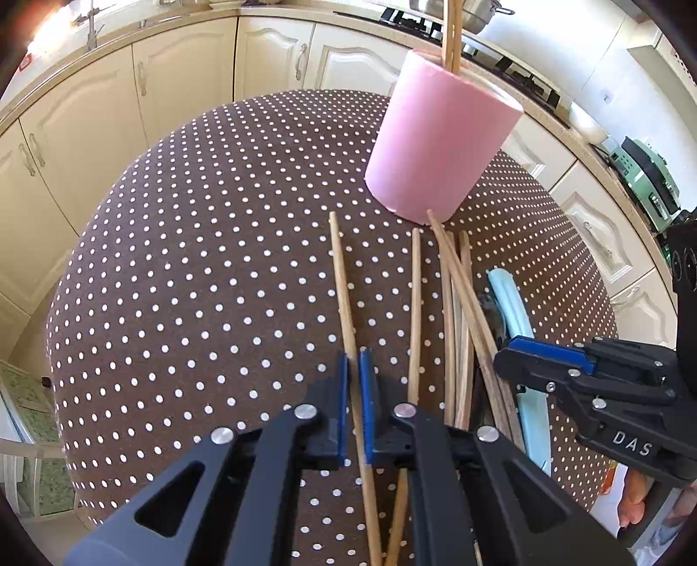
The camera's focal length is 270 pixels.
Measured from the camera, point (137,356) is 10.3 cm away.
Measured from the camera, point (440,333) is 15.2 cm away.
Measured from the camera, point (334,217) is 16.7 cm away.
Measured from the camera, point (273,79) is 73.0 cm away.
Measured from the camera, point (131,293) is 11.5 cm away.
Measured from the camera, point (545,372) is 10.0 cm away.
